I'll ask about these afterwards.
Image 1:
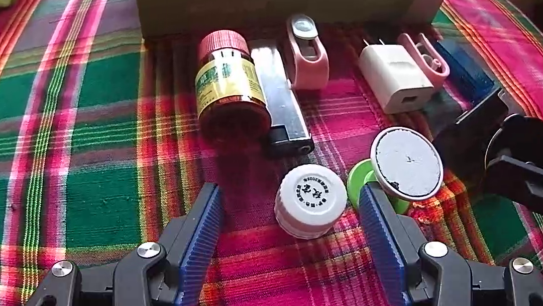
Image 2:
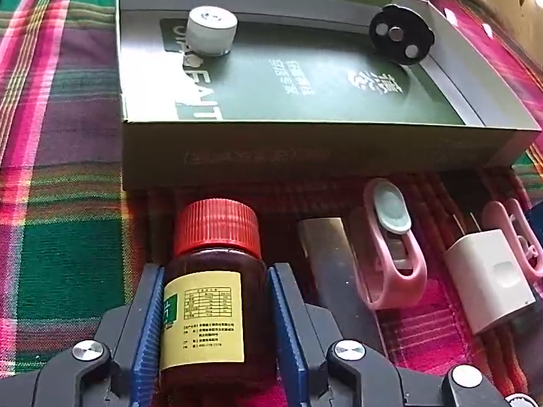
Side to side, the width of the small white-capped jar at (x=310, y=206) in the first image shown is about 2.6cm.
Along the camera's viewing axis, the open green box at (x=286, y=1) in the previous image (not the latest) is 19.3cm out.
